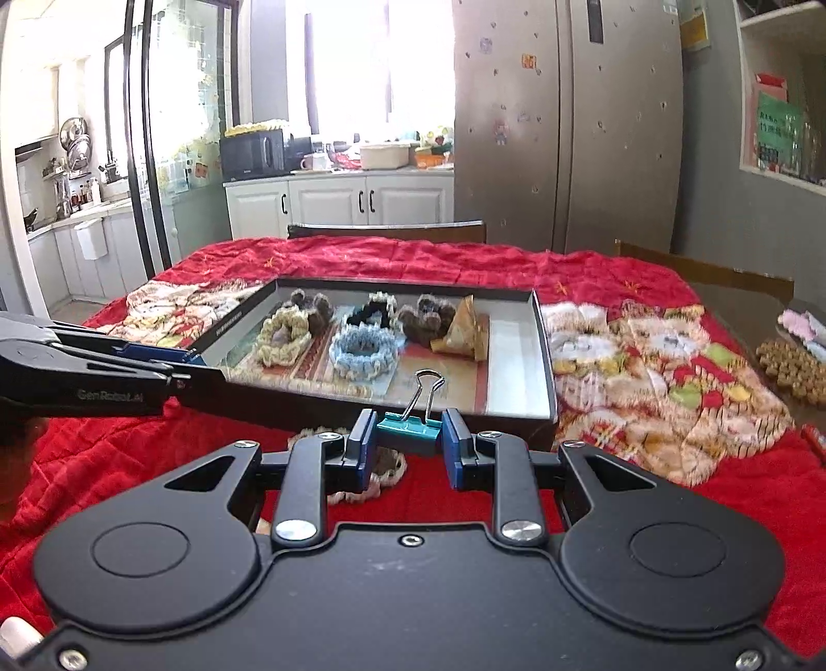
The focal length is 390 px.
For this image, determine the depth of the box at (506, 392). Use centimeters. 31.0 centimeters
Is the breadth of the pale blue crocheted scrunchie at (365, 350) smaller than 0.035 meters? No
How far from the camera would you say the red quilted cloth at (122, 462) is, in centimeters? 23.0 centimeters
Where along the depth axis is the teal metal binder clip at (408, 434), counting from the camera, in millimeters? 134 millimeters
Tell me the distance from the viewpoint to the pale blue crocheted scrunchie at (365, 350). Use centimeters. 36.2 centimeters
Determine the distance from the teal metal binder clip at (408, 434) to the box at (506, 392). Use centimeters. 19.4 centimeters
